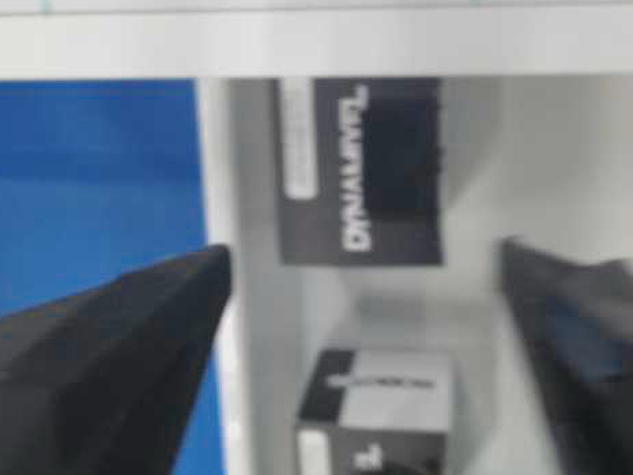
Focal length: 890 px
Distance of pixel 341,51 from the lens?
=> It's about 21.0 cm away.
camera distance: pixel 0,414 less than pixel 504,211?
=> Yes
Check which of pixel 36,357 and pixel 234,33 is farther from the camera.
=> Pixel 234,33 is the farther one.
